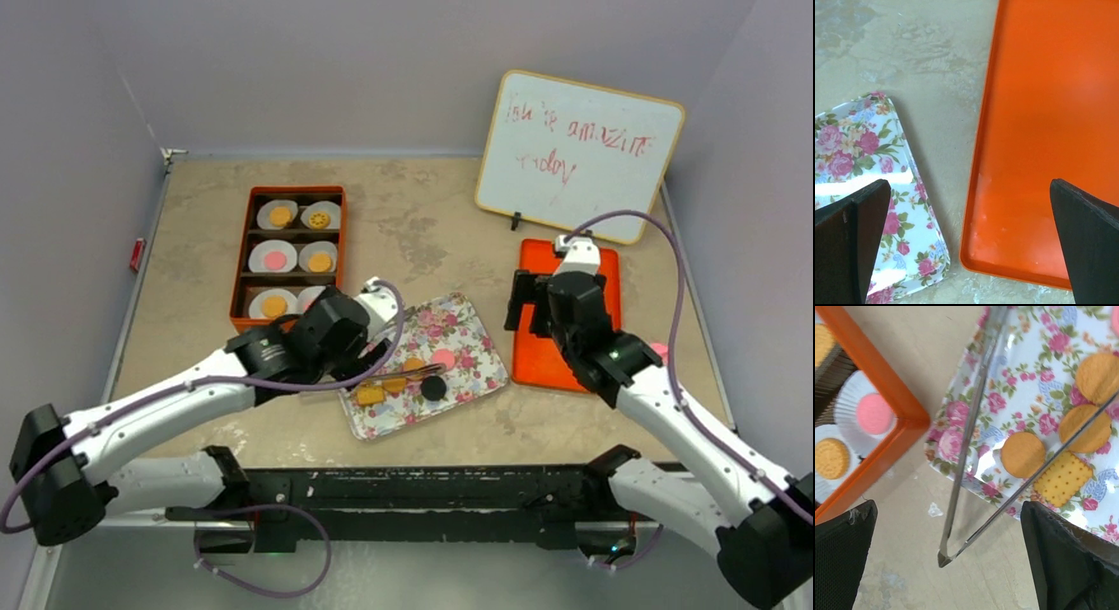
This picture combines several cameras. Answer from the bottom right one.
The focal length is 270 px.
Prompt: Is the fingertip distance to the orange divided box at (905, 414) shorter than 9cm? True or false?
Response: false

